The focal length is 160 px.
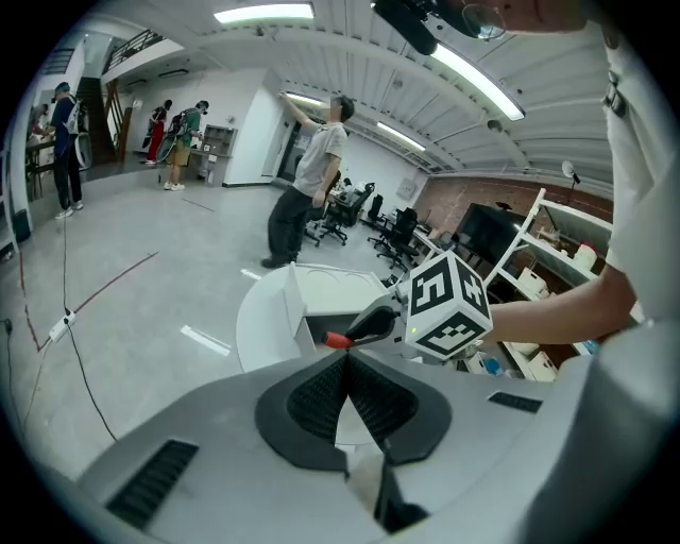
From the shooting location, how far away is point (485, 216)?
5.550 ft

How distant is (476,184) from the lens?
7.886ft

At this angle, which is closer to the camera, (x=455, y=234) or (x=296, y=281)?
(x=296, y=281)

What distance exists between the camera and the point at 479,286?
136mm

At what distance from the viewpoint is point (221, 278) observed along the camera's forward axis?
1051mm

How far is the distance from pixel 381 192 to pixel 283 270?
474.2 cm

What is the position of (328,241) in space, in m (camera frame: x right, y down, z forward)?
(-0.223, -0.473, 2.489)

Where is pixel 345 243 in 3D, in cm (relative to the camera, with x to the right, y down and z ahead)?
(4.9, -48.3, 274.3)

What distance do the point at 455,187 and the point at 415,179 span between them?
4.596 ft

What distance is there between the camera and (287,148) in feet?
13.114

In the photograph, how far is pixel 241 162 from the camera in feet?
8.834

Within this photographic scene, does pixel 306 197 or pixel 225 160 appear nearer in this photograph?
pixel 306 197

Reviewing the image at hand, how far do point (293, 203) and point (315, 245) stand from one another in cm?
102.3

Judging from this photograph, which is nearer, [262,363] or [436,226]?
[262,363]

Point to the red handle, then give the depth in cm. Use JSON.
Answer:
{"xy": [339, 340], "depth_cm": 24.0}

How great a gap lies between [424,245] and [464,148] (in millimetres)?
2233

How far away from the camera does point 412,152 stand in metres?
3.276

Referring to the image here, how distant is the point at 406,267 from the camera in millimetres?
2974
